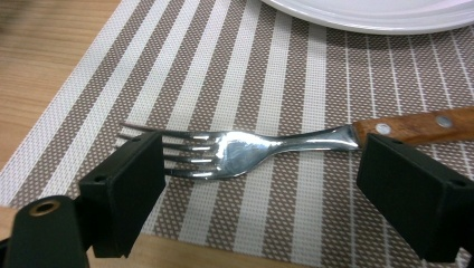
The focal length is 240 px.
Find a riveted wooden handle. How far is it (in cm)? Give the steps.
Position in the image: (446, 125)
Endpoints: (413, 114), (416, 143)
Apparent size = sqrt((416 - 413)^2 + (143 - 114)^2) = 29 px
Actual size ≈ 1.3 cm
Depth = focal length * actual size / apparent size = 240 * 1.3 / 29 = 10.8 cm
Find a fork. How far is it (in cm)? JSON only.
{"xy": [227, 152], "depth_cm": 11.4}
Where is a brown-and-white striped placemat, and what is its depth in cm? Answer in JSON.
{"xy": [206, 64], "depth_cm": 14.5}
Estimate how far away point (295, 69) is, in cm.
14.0
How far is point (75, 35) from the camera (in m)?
0.16
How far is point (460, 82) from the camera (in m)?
0.13
